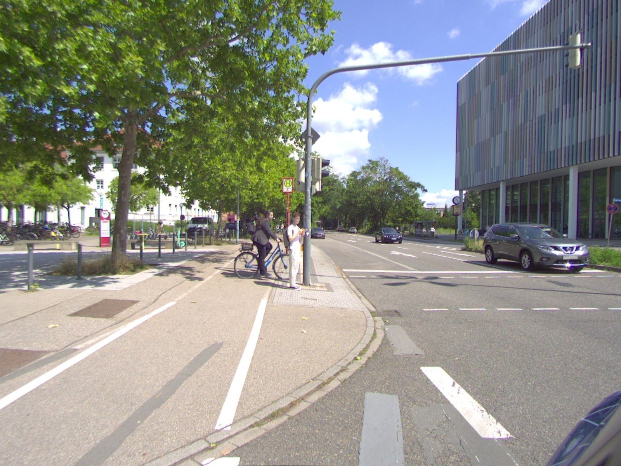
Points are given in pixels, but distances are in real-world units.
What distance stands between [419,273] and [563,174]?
5162 centimetres

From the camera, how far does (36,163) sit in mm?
12285

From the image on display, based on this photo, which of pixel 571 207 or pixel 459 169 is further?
pixel 459 169

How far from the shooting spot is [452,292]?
9493mm

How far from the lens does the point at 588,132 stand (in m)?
42.1

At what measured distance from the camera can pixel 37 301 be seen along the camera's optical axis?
6218 millimetres

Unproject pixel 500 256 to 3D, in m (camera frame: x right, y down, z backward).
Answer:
(7.75, 0.94, -16.41)

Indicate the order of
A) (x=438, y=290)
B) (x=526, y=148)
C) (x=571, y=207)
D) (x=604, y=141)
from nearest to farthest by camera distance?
(x=438, y=290) → (x=604, y=141) → (x=571, y=207) → (x=526, y=148)

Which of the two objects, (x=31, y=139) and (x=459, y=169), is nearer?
(x=31, y=139)

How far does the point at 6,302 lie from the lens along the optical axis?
6.12 m

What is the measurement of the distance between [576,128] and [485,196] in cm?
2998

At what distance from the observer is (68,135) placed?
10.9 meters

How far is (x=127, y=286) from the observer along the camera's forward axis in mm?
7945

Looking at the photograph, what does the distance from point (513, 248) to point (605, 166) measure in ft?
135

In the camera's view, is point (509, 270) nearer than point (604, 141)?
Yes

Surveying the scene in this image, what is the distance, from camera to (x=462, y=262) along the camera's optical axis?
16.8 meters

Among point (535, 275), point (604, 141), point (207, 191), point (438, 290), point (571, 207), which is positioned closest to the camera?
point (438, 290)

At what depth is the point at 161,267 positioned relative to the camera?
10.9 meters

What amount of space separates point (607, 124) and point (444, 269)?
37.0 metres

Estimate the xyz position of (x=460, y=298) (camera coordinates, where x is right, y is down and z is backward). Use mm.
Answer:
(3249, 1369, -8656)

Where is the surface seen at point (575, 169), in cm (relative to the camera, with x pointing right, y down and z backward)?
(2905, -673, -4443)

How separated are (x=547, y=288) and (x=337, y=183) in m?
70.4

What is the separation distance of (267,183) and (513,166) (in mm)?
45881
